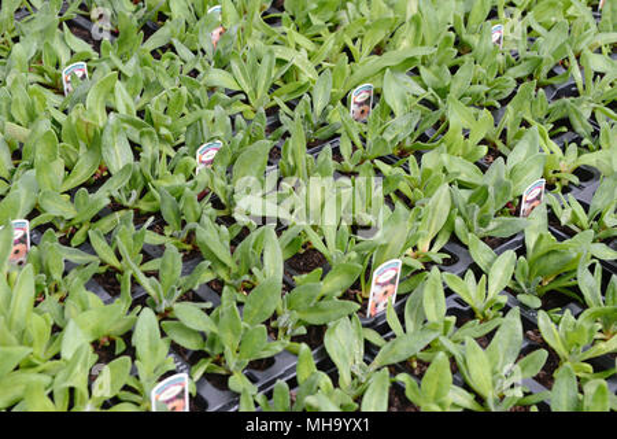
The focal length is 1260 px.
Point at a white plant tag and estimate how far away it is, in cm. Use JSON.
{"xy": [384, 286], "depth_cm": 111.7}
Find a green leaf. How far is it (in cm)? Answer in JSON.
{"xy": [22, 301], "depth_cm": 103.8}
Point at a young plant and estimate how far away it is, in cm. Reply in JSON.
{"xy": [431, 320], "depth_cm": 109.6}
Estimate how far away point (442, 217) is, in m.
1.196
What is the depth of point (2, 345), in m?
1.019
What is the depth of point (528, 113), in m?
1.372
